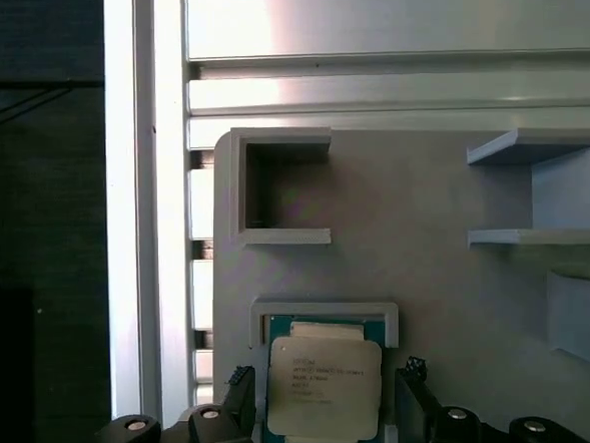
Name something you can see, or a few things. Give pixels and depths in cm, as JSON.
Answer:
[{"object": "grey plastic fixture", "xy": [433, 199], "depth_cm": 16.7}, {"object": "slatted metal bench", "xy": [383, 29], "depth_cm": 17.5}, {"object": "small square silver-topped cpu", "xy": [324, 406], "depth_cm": 15.0}]

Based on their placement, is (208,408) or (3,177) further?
(3,177)

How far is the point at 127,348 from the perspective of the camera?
0.578 feet

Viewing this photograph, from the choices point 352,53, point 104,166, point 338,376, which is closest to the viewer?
point 338,376

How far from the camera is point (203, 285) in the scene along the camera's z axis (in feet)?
0.577

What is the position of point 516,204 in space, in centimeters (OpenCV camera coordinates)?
(9.4, -0.7, 16.5)

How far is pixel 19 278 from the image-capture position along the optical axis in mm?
1032

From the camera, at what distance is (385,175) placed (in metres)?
0.168

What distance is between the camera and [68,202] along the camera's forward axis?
40.78 inches

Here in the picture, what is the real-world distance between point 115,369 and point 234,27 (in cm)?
16.2

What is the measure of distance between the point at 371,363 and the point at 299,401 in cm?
3.1

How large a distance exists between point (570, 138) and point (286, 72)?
0.114 m

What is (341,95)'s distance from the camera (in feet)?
0.578

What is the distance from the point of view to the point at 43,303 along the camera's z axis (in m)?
1.028

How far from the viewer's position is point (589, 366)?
16.4cm

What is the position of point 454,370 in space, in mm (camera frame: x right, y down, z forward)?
(67, 63, 165)

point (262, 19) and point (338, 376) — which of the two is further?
point (262, 19)

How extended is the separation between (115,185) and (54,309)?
103.5 centimetres
